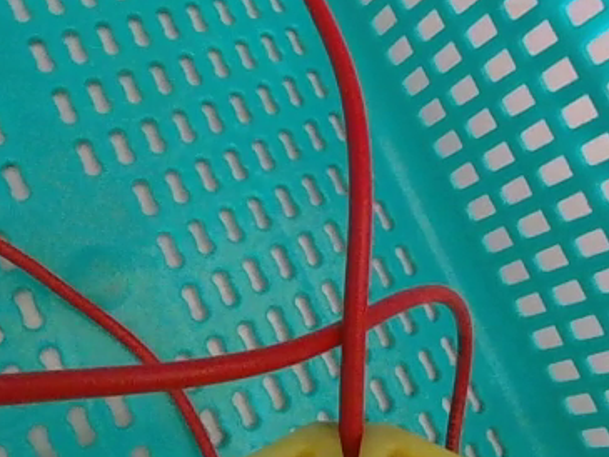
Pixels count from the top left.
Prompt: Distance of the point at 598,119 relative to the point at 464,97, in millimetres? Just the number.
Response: 40

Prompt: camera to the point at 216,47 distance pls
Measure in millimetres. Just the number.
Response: 192

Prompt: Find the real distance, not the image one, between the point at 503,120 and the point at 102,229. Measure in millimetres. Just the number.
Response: 109

